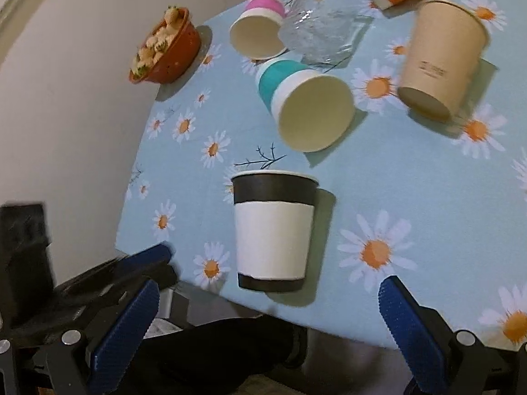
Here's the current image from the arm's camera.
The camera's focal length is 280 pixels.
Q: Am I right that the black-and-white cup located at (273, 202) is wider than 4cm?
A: Yep.
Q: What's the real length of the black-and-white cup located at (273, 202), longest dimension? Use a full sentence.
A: Based on the photo, the length of the black-and-white cup located at (273, 202) is estimated at 9.3cm.
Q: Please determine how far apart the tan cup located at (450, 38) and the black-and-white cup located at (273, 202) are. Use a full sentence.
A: The estimated distance from the black-and-white cup located at (273, 202) to the tan cup located at (450, 38) is 18.8cm.
